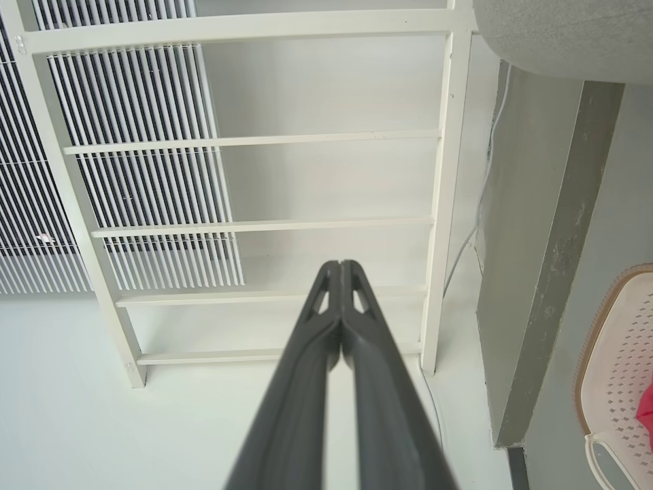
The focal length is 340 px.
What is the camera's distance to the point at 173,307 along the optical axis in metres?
1.04

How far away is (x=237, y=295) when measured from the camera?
2.879ft

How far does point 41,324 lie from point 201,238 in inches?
25.71

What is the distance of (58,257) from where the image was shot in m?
1.03

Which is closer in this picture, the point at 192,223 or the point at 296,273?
the point at 192,223

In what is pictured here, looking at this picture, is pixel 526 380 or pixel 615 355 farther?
pixel 526 380

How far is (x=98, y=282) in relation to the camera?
84.6 centimetres

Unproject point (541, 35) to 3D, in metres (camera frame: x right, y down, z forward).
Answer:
(0.178, -0.173, 0.265)

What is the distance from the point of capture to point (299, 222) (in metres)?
0.78

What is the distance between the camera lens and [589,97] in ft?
1.75

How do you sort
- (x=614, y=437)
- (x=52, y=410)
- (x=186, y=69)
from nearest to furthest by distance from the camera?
1. (x=614, y=437)
2. (x=186, y=69)
3. (x=52, y=410)

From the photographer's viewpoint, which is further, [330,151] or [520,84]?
[330,151]

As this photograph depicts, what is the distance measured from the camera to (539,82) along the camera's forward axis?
0.65m

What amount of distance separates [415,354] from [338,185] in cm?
55.1

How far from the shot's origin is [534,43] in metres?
0.28

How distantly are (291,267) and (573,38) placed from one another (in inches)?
36.42

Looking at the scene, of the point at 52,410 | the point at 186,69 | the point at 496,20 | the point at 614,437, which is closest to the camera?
the point at 496,20

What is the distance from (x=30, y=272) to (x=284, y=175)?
886 mm

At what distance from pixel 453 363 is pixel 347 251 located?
0.46 m

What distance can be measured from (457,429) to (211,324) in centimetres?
76.9

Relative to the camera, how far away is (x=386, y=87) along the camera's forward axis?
894mm

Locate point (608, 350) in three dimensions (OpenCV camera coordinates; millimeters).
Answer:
(394, 148, 449)

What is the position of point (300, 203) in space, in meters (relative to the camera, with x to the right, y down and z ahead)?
(-0.079, -0.127, 1.029)
